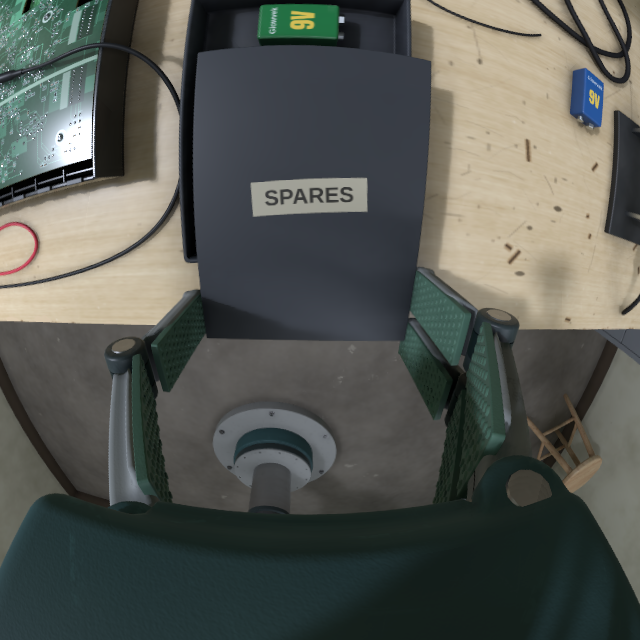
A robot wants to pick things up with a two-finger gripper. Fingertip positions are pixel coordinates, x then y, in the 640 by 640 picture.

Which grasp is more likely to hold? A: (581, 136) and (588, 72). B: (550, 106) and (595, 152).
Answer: A

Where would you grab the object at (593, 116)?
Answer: [[568, 57], [588, 143]]

